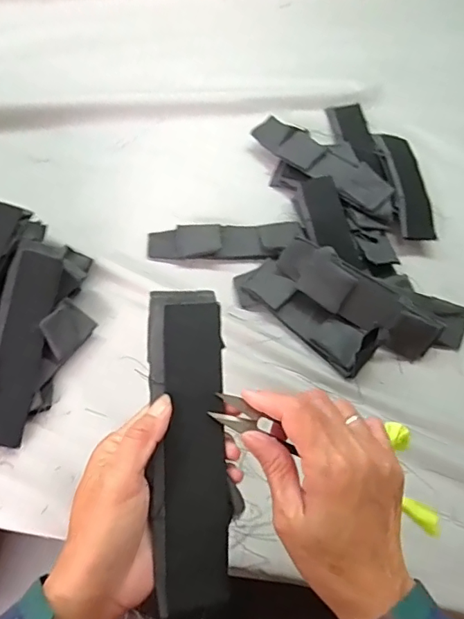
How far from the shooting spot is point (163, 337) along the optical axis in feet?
1.076

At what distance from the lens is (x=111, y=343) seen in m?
0.520

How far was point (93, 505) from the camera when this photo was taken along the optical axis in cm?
27.5

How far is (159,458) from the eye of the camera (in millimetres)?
306

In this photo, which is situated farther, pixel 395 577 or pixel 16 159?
pixel 16 159

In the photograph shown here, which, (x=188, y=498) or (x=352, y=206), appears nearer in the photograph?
(x=188, y=498)

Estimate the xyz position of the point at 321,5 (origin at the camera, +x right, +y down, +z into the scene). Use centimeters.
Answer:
(15.8, -53.6, 87.3)

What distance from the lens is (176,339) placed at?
12.87 inches

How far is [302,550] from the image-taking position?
0.896ft

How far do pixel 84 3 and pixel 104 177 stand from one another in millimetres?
345

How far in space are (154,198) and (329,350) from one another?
30.5 cm

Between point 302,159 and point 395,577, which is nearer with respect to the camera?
point 395,577

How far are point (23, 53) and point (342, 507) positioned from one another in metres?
0.811

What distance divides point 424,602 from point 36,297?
1.321 feet

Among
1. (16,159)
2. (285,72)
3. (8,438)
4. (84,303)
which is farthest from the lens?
(285,72)

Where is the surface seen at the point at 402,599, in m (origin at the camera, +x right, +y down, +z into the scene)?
(0.093, 0.157, 0.269)

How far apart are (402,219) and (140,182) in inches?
13.05

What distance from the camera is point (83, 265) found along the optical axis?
54.6 centimetres

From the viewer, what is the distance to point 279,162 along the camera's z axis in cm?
64.8

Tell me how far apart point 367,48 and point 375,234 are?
46.5 centimetres

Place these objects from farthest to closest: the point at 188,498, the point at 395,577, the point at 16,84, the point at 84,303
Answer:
1. the point at 16,84
2. the point at 84,303
3. the point at 188,498
4. the point at 395,577

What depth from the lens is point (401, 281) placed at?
0.557 metres

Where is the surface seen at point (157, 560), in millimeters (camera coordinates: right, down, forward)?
(-44, 148, 293)
